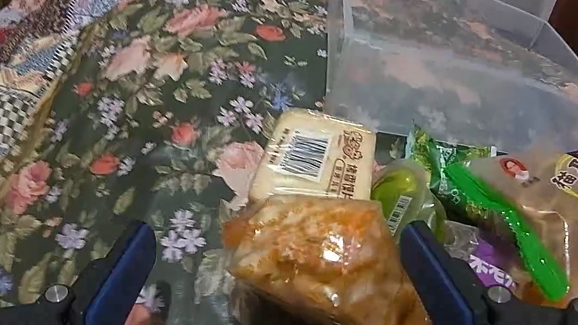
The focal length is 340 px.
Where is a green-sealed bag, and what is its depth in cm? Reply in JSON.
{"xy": [523, 216], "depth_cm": 10.6}
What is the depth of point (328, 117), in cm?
18.3
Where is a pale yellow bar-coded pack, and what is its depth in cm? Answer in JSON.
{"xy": [311, 157], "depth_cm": 16.1}
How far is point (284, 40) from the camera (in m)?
0.29
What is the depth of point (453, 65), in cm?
17.3
